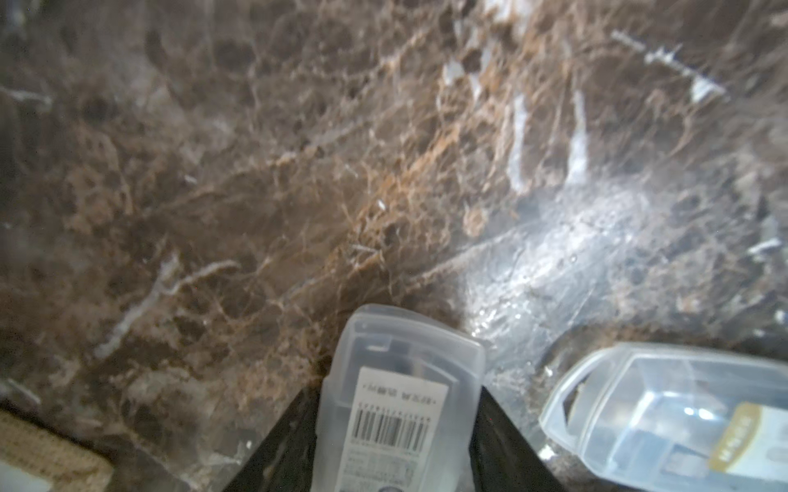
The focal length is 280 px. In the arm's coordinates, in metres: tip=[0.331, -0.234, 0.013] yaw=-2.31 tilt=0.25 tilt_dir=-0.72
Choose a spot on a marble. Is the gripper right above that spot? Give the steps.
Marble: pixel (515, 168)
Spot straight below the gripper: (391, 402)
Offset right in the picture ≈ 0.035 m
Offset up in the picture ≈ 0.073 m
Picture right, in the arm's axes = (cos(yaw), sin(yaw)) = (cos(-2.31), sin(-2.31)) = (-0.674, -0.739)
Picture up, in the arm's axes = (-sin(yaw), cos(yaw)) = (0.739, -0.674)
Move = offset right × picture right + offset up × picture up = 0.035 × (-0.674, -0.739) + 0.073 × (0.739, -0.674) = (0.030, -0.075) m
Target = tip + move = (0.331, -0.234) + (0.030, -0.075) = (0.361, -0.309) m
Length of the move = √(0.030² + (-0.075)²) = 0.081 m
Lined up (within 0.02 m)? 0.081 ≥ 0.02, so no
